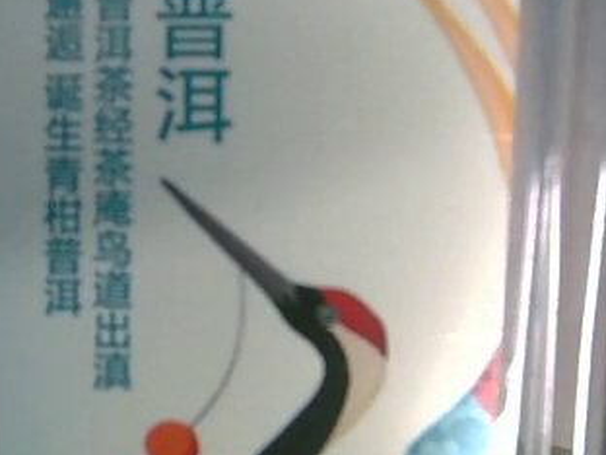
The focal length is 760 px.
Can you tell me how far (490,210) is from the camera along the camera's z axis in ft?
0.185

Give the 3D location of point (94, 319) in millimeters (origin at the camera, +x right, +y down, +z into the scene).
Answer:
(-15, 7, 54)

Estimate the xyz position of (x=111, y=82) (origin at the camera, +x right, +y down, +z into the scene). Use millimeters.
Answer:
(-14, -10, 53)

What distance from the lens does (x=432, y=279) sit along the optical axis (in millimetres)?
57

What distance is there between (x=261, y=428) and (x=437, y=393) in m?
0.013

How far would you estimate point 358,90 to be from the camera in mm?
56

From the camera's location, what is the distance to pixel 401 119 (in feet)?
0.184

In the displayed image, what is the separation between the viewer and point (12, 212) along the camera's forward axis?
53mm

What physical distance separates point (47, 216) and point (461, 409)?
0.033m

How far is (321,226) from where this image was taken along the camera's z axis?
2.21 inches

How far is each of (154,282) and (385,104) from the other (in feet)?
0.070

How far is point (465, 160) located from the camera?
0.185 ft

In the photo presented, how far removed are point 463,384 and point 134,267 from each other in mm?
26

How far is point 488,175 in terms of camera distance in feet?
0.185

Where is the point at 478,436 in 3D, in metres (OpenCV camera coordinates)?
(0.013, 0.015, 0.057)

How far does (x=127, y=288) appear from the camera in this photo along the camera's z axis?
0.054 metres

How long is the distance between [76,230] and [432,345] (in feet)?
0.090
